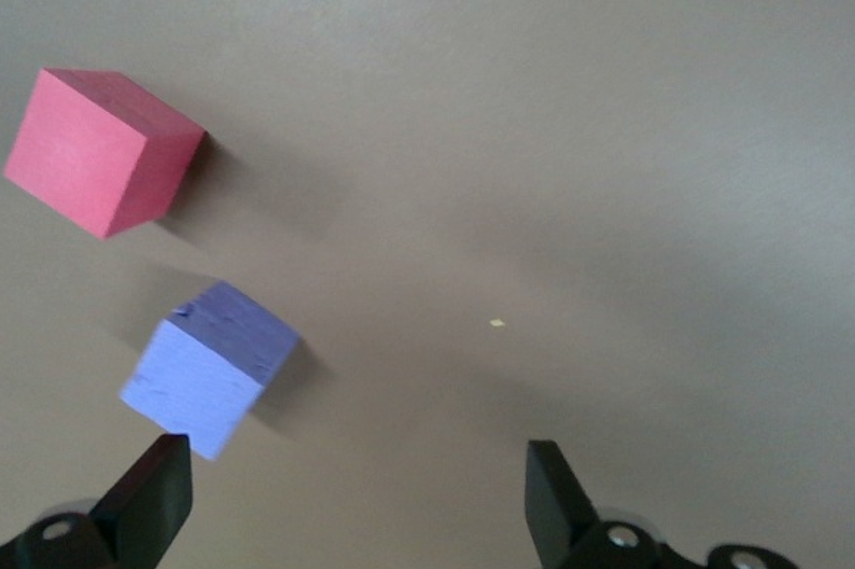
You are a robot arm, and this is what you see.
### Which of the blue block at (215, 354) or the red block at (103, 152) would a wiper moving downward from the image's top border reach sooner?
the red block

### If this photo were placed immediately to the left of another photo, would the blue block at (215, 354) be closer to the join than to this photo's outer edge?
no

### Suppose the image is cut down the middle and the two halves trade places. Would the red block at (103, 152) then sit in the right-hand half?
yes

